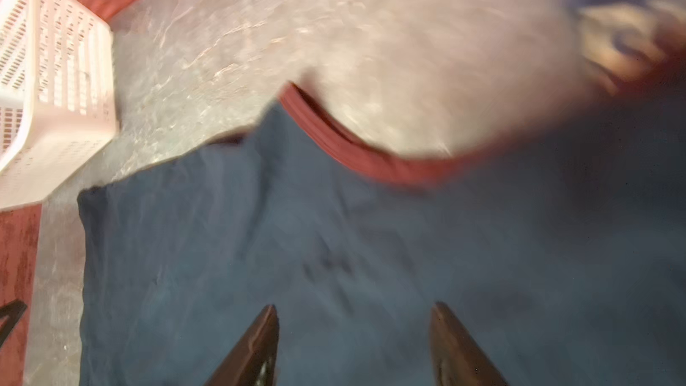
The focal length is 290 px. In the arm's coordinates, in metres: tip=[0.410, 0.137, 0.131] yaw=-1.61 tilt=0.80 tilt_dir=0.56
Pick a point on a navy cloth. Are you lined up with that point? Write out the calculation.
Navy cloth: pixel (554, 243)
Going straight down, the gripper lands at: (433, 265)
Gap right in the image ≈ 0.069 m
Gap up in the image ≈ 0.017 m
Image right, in the arm's axes = (cos(yaw), sin(yaw)) = (cos(-1.61), sin(-1.61)) = (-0.039, -0.999)
Image up, in the arm's axes = (-sin(yaw), cos(yaw)) = (0.999, -0.039)
Move = gap right × image right + gap up × image up = 0.069 × (-0.039, -0.999) + 0.017 × (0.999, -0.039) = (0.014, -0.070) m
Goal = tip + move = (0.410, 0.137) + (0.014, -0.070) = (0.424, 0.067) m
Length of the move = √(0.014² + (-0.070)²) = 0.071 m
Lined up (within 0.02 m)? 0.071 ≥ 0.02, so no
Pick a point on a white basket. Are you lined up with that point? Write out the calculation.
White basket: pixel (35, 103)
Going straight down, the gripper lands at: (433, 265)
Gap right in the image ≈ -0.407 m
Gap up in the image ≈ 0.145 m
Image right, in the arm's axes = (cos(yaw), sin(yaw)) = (cos(-1.61), sin(-1.61)) = (-0.039, -0.999)
Image up, in the arm's axes = (-sin(yaw), cos(yaw)) = (0.999, -0.039)
Move = gap right × image right + gap up × image up = -0.407 × (-0.039, -0.999) + 0.145 × (0.999, -0.039) = (0.161, 0.401) m
Goal = tip + move = (0.410, 0.137) + (0.161, 0.401) = (0.571, 0.538) m
Length of the move = √(0.161² + 0.401²) = 0.432 m
Lined up (within 0.02 m)? 0.432 ≥ 0.02, so no
